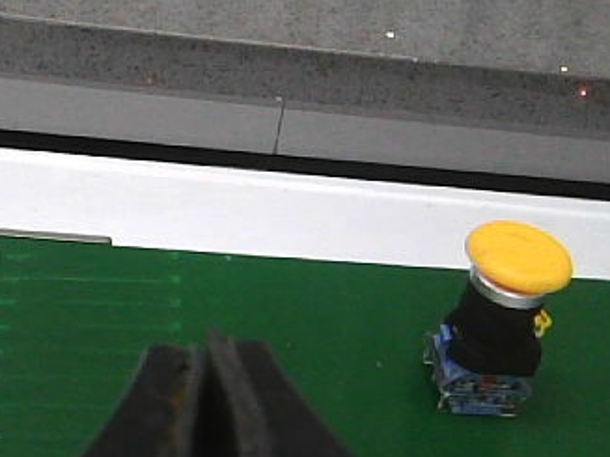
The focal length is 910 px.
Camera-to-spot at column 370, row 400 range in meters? 0.376m
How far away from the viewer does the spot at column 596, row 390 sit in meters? 0.404m
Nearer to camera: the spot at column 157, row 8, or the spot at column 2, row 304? the spot at column 2, row 304
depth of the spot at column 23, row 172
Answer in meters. 0.575m
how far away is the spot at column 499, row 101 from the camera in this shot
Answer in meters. 0.604m
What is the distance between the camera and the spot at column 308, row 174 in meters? 0.637m
